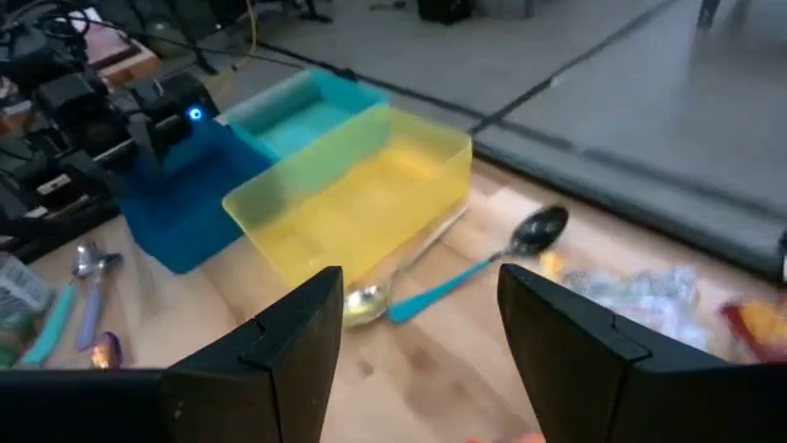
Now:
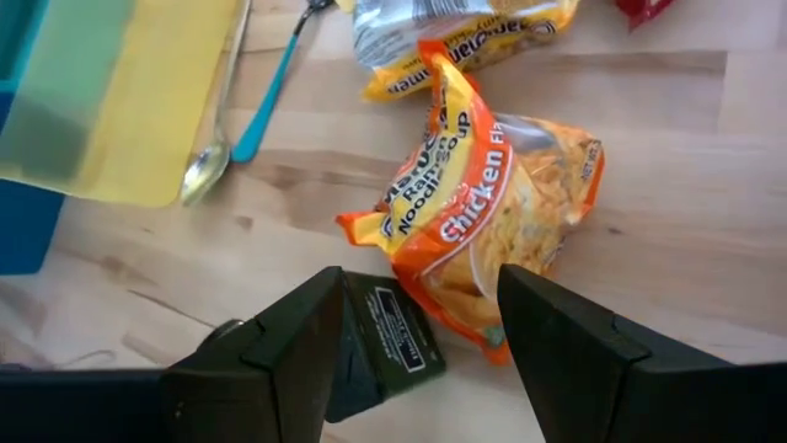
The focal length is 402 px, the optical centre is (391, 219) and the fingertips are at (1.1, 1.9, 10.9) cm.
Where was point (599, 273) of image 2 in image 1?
out of view
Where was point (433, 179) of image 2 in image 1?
out of view
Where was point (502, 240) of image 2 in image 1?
out of view
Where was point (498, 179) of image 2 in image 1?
out of view
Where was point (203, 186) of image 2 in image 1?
[357, 319]
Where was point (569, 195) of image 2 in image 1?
out of view
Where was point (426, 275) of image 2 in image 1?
out of view
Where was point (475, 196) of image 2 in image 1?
out of view
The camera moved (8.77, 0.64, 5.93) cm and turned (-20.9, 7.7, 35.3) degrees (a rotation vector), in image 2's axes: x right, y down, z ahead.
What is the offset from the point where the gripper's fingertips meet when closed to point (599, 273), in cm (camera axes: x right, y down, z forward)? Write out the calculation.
Match in image 1: out of view, so can't triangulate
Estimated depth ~ 21.0 cm
Right of the camera ~ 11.0 cm
Down from the camera ~ 2.9 cm
From the fingertips = (right, down, depth) - fingertips = (11.0, 2.9, 21.0) - (1.1, 1.9, 10.9) = (9.9, 1.0, 10.1) cm
Is that point where the fingertips would close? no
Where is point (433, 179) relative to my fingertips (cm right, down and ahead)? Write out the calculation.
Match in image 1: out of view, so can't triangulate
Estimated depth ~ 19.7 cm
Right of the camera = (x - centre x) * depth / focal length = (433 - 391) * 19.7 / 402 = 2.1 cm
Down from the camera = (y - centre y) * depth / focal length = (179 - 219) * 19.7 / 402 = -2.0 cm
From the fingertips = (right, down, depth) - fingertips = (2.1, -2.0, 19.7) - (1.1, 1.9, 10.9) = (1.0, -3.9, 8.8) cm
Is that point where the fingertips would close? no
